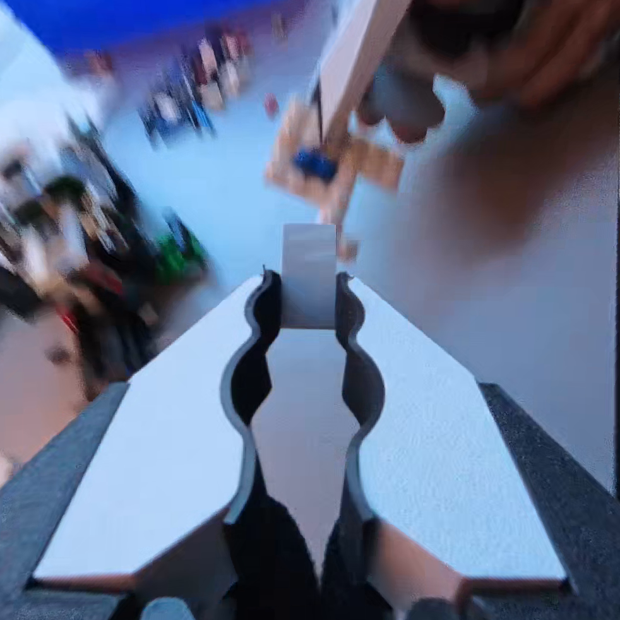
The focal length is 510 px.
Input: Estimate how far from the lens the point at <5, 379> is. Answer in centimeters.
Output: 29.7 cm.
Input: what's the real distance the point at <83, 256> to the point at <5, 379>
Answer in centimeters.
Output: 10.7 cm.
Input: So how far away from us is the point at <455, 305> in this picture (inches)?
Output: 8.7 in.
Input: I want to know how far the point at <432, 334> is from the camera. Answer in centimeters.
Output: 21.8 cm.
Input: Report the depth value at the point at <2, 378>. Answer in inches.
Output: 11.8 in.
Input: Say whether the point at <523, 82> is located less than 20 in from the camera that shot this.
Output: Yes.
